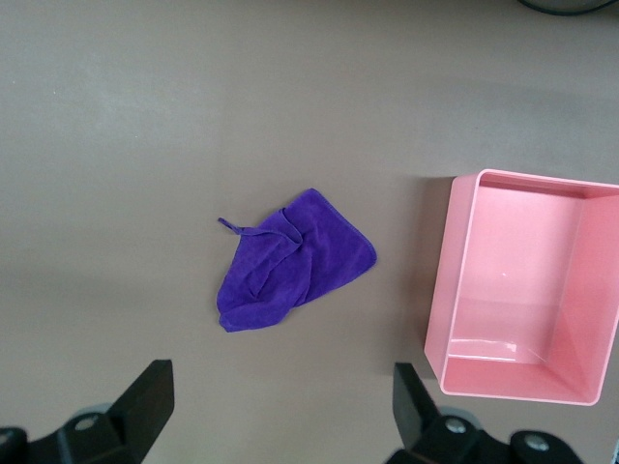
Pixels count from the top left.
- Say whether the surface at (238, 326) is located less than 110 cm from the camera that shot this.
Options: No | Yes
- Yes
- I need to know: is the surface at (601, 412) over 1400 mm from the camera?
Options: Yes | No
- No
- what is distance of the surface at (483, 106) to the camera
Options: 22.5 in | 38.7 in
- 22.5 in
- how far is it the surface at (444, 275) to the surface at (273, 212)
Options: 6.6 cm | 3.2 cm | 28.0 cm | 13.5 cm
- 28.0 cm
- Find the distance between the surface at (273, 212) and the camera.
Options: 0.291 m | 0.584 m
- 0.584 m
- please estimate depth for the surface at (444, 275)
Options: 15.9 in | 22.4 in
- 22.4 in
